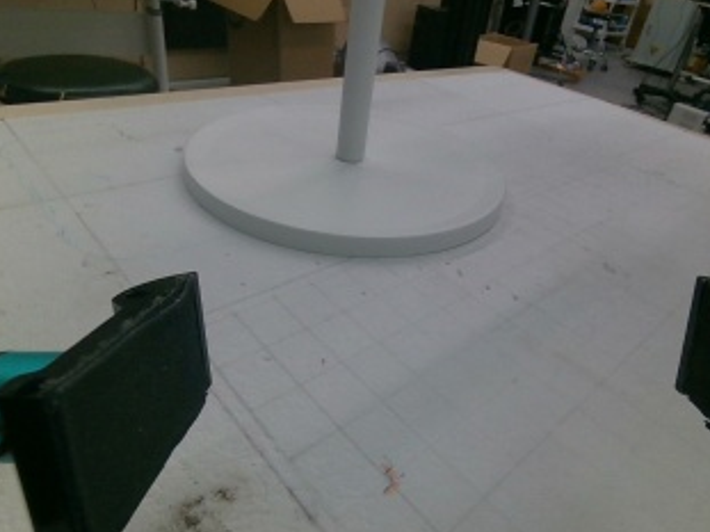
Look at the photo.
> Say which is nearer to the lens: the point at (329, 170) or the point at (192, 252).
the point at (192, 252)
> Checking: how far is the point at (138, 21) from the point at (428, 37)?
142.1 centimeters
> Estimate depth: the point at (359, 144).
32.6 centimeters
